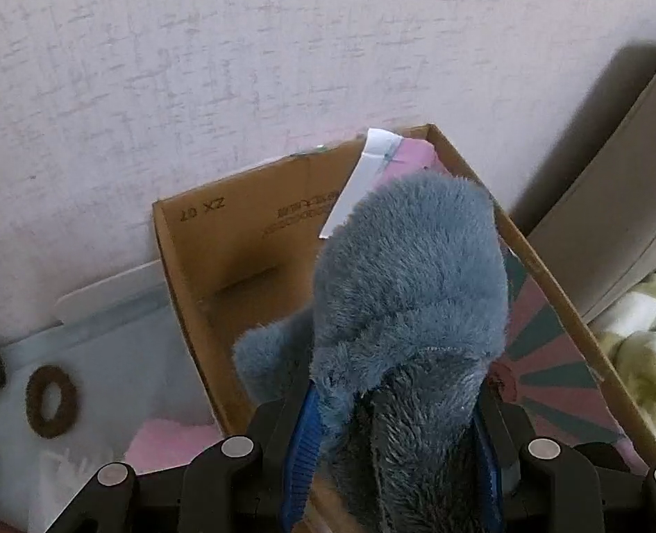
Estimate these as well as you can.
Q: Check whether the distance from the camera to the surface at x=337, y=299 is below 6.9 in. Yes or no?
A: Yes.
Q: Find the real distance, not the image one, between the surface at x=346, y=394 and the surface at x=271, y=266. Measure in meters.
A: 0.229 m.
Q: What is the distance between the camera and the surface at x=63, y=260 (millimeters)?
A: 235 mm.
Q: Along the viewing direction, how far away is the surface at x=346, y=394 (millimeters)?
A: 101 mm.
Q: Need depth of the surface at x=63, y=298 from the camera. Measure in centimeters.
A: 25.8 cm.
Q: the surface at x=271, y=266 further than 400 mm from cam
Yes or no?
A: No.
